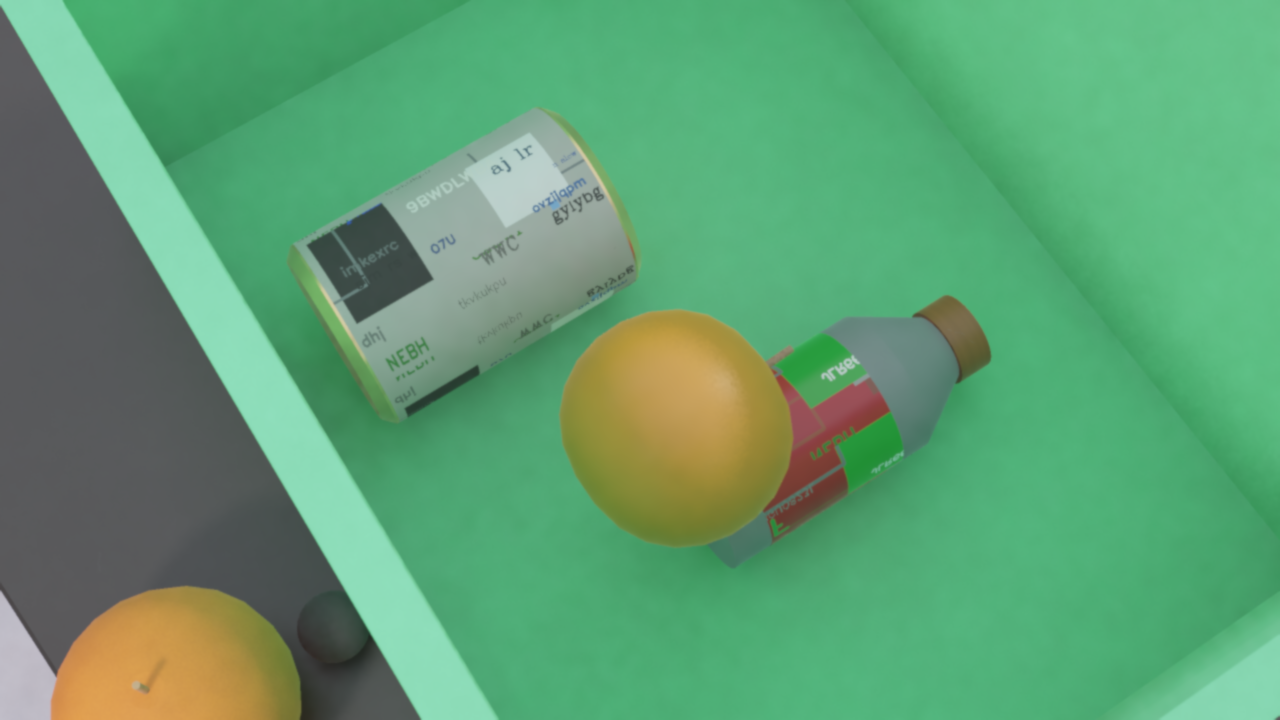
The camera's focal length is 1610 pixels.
Input: Camera distance of pixel (634, 487)?
A: 47.6 centimetres
B: 73.1 centimetres
Output: A
Input: I want to know how far the ball @ (331, 627) is from the camera.
A: 55.5 centimetres
B: 583.4 centimetres
C: 121.6 centimetres
D: 266.3 centimetres
Output: A
Input: Say how far the ball @ (331, 627) is from the bottle @ (860, 409).
A: 4.6 centimetres
B: 9.5 centimetres
C: 19.7 centimetres
Output: C
Input: What's the camera depth reading for pixel (413, 380)?
A: 55.5 centimetres
B: 36.1 centimetres
Output: A
Input: How far does the camera sit from the bottle @ (860, 409)?
A: 111.6 centimetres
B: 54.9 centimetres
Output: B
Input: What's the range from the camera to pixel (490, 666)?
A: 27.3 centimetres
B: 57.2 centimetres
Output: B
Input: I want to know how far the can @ (468, 262) is from the camera.
A: 54.9 centimetres
B: 121.9 centimetres
C: 81.8 centimetres
Output: A
